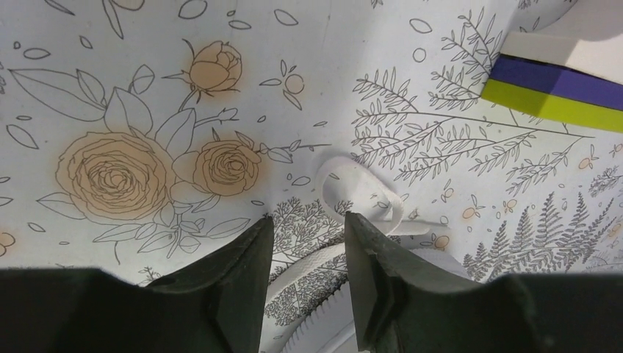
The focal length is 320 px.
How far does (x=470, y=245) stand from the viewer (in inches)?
8.28

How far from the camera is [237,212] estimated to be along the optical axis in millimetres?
144

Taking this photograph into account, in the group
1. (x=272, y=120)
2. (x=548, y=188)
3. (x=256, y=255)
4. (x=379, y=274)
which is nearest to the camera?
(x=379, y=274)

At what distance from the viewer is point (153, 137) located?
0.384 ft

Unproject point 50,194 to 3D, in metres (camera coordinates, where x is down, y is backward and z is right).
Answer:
(0.005, -0.116, -0.097)

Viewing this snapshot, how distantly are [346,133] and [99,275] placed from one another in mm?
118

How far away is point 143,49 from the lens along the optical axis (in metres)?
0.103

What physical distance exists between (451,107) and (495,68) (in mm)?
26

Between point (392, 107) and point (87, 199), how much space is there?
13.1 centimetres

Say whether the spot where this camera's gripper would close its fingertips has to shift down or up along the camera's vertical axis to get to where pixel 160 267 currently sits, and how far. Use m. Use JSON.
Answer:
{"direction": "down", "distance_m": 0.022}

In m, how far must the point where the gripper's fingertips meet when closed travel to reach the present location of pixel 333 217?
0.018

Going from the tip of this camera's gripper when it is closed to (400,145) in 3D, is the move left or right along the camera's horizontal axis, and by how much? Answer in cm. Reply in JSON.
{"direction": "right", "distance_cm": 4.5}

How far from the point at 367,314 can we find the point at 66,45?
0.119 m

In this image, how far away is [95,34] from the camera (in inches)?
3.82

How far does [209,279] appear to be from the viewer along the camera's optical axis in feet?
0.230

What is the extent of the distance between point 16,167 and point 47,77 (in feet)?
0.114

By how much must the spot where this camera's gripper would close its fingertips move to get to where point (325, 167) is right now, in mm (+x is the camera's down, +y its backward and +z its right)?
(-24, 3, 8)

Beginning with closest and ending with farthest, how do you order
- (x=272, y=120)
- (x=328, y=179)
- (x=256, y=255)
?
(x=256, y=255) < (x=272, y=120) < (x=328, y=179)

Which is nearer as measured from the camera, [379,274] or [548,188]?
[379,274]

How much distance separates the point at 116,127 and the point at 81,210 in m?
0.038

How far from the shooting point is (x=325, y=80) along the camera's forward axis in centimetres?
12.6

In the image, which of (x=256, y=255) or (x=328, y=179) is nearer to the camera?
(x=256, y=255)

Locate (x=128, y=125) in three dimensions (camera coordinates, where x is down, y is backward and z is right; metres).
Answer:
(-0.019, -0.112, -0.066)

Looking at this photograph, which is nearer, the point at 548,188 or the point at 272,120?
the point at 272,120

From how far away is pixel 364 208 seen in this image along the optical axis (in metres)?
0.166

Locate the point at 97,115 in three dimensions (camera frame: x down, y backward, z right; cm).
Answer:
(-2.2, -10.8, -7.4)

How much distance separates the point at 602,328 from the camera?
0.030 meters
